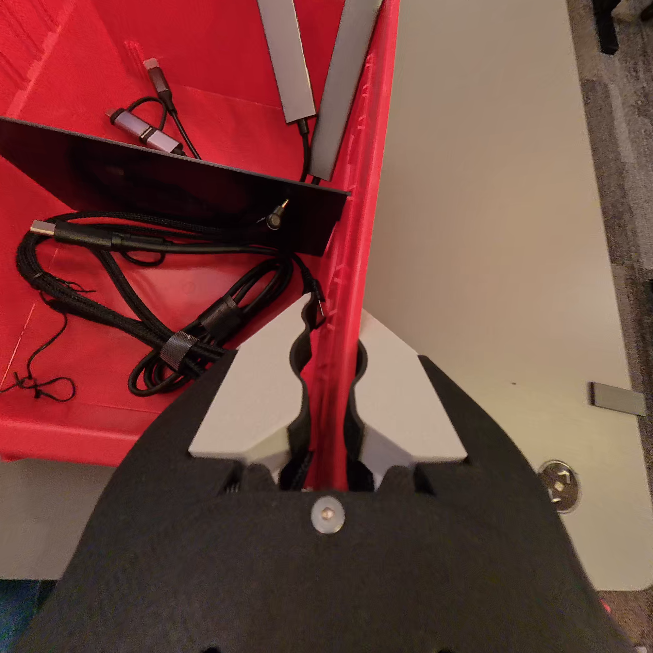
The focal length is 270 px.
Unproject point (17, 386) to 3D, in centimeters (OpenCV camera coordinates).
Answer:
(-18.2, 3.5, 16.1)

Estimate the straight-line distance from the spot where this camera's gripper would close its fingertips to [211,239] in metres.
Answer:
0.092

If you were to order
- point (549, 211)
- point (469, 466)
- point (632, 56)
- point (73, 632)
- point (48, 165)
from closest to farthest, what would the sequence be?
point (73, 632), point (469, 466), point (48, 165), point (549, 211), point (632, 56)

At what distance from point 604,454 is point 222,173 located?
32.3 cm

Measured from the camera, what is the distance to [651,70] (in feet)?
4.701

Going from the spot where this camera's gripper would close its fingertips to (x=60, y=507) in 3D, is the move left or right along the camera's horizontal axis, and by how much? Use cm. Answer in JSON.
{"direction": "left", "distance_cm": 15.7}

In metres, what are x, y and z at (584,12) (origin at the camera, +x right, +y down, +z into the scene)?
(1.389, -1.689, 1.473)

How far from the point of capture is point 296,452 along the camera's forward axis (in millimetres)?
76

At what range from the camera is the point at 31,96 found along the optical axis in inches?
5.84

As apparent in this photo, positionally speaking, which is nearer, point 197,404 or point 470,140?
point 197,404

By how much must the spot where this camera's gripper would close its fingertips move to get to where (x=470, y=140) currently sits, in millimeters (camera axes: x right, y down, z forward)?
(138, -164, 111)

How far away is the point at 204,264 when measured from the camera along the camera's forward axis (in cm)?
19.5

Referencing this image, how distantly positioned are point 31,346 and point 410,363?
0.221m

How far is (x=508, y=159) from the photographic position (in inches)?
10.41

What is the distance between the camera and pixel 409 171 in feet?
0.809

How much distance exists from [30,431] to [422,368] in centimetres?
16.9

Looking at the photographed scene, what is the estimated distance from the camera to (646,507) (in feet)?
0.669

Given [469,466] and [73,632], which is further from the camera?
[469,466]

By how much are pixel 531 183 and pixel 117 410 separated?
0.385 meters

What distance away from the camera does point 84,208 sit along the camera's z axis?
17.7 cm

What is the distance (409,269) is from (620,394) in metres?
0.195

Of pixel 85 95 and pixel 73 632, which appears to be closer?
pixel 73 632

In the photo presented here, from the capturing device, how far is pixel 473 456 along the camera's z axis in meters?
0.064

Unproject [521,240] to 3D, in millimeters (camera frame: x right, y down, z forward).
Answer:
(175, -77, 245)

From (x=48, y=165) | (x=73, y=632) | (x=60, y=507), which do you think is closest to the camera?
(x=73, y=632)

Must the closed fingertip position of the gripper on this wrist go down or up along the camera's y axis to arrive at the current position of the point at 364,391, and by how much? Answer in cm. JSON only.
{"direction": "down", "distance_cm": 3.4}
